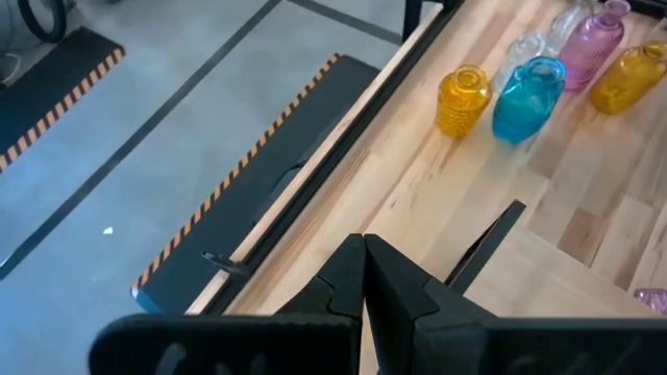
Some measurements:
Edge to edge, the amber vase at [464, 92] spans 2.7 in.
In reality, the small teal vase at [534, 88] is 2.6 in wide.
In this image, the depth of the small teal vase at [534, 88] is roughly 16.4 in.
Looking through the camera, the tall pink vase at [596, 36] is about 18.2 in away.
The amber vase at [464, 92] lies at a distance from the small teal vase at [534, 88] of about 3.2 in.
